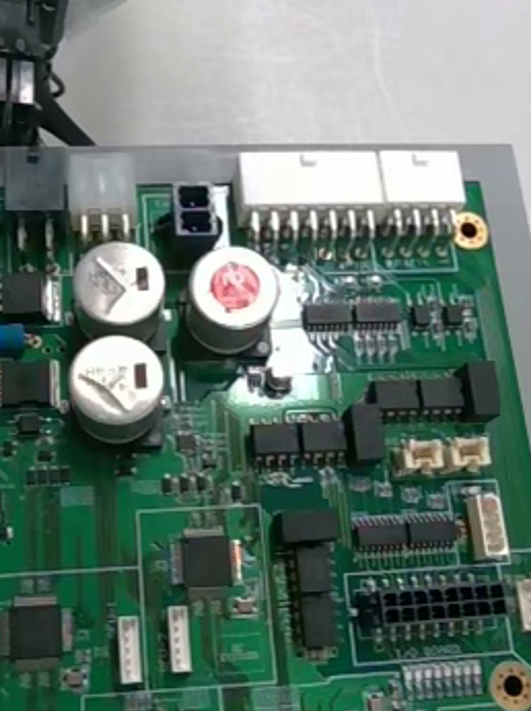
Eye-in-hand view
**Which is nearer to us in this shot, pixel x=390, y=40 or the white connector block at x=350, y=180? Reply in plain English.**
Measured from the camera, the closer of pixel x=390, y=40 and the white connector block at x=350, y=180 is the white connector block at x=350, y=180.

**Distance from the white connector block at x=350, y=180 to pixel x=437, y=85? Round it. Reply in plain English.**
As the crow flies, pixel x=437, y=85 to the white connector block at x=350, y=180 is 26 cm.

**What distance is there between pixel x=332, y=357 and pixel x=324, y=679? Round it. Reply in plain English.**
Pixel x=324, y=679 lies at a distance from pixel x=332, y=357 of about 7 cm.

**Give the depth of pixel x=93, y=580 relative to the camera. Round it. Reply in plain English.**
The z-distance from the camera to pixel x=93, y=580 is 15 cm.

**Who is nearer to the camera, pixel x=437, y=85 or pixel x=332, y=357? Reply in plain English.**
Measured from the camera, the closer of pixel x=437, y=85 and pixel x=332, y=357 is pixel x=332, y=357.

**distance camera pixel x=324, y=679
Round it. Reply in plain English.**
From where the picture was taken, pixel x=324, y=679 is about 15 cm away.

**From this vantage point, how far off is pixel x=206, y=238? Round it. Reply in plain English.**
The distance from the camera to pixel x=206, y=238 comes out to 17 cm.

